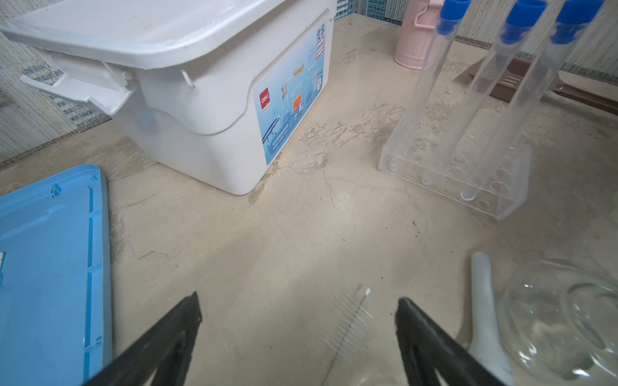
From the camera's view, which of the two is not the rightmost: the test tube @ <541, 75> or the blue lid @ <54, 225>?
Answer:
the blue lid
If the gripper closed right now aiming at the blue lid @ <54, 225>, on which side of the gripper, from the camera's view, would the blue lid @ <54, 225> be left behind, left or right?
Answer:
left
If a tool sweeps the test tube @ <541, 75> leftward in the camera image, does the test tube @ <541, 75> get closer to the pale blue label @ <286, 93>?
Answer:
yes
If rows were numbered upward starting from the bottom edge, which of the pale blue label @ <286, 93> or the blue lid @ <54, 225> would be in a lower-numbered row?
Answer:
the blue lid
